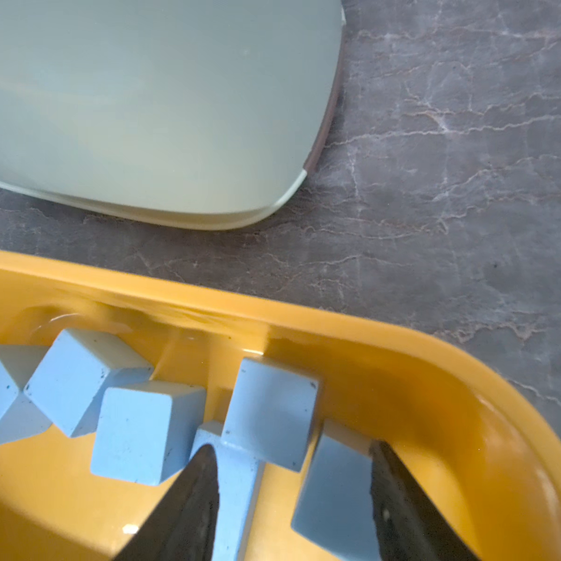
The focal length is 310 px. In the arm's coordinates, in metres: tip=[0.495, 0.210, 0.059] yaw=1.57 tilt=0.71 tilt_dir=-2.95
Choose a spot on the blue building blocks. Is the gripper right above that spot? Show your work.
Blue building blocks: pixel (334, 486)
Where the gripper would land: (301, 447)
Gap right in the picture: about 0.011 m
Gap up in the picture: about -0.011 m
Picture right, in the arm's axes = (cos(yaw), sin(yaw)) = (cos(1.57), sin(1.57)) = (0.001, 1.000)
Picture up, in the arm's axes = (-sin(yaw), cos(yaw)) = (-1.000, 0.001)
Move = gap right * picture right + gap up * picture up = 0.011 * (0.001, 1.000) + (-0.011) * (-1.000, 0.001) = (0.011, 0.011) m
New position = tip + move = (0.495, 0.210) + (0.011, 0.011) = (0.506, 0.221) m
Length of the move = sqrt(0.011^2 + 0.011^2) = 0.016 m
Lined up (within 0.02 m)? 0.016 < 0.02, so yes
